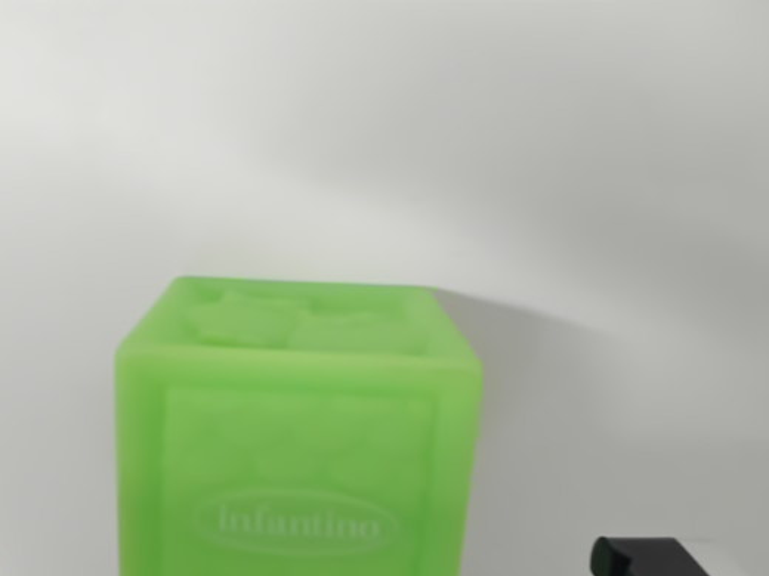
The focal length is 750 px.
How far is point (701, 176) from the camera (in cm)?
15.1
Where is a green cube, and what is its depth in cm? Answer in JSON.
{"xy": [297, 417], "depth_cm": 10.9}
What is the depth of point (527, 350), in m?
0.161
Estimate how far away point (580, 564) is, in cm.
17.5
